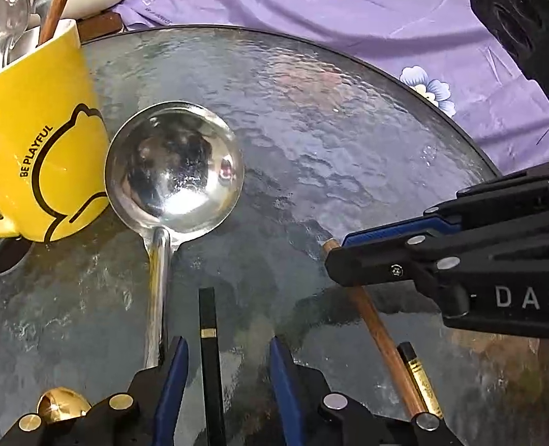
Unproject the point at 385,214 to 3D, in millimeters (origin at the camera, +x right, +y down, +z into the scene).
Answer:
(68, -7, 182)

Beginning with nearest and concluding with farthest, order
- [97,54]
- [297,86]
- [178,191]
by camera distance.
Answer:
[178,191] < [297,86] < [97,54]

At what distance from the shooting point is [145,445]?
0.173 ft

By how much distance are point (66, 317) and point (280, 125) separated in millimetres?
190

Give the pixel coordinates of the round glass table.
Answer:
(333, 125)

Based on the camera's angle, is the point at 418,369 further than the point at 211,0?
No

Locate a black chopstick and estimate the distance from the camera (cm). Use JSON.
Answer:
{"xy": [209, 318], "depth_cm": 13.0}

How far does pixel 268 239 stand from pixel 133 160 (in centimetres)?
7.7

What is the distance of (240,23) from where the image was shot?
55.5 centimetres

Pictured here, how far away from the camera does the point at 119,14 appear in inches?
19.20

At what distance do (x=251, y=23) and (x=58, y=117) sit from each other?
1.883 ft

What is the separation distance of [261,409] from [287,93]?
0.243 m

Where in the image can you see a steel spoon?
(5,3)

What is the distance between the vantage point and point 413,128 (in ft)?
0.829

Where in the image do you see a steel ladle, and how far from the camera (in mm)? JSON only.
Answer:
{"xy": [175, 165], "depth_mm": 132}

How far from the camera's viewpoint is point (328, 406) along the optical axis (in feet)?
0.229

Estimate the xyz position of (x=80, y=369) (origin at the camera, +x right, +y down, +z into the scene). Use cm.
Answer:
(-8.5, 6.3, 10.6)

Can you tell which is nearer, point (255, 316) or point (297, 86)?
point (255, 316)

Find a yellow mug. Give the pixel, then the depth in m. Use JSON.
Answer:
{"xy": [28, 135], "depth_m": 0.098}

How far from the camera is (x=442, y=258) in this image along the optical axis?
84 millimetres

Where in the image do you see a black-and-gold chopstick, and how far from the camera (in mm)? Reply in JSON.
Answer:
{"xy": [419, 374], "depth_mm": 115}

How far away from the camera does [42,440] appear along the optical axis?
0.044m

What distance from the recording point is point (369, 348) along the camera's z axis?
13.0 cm
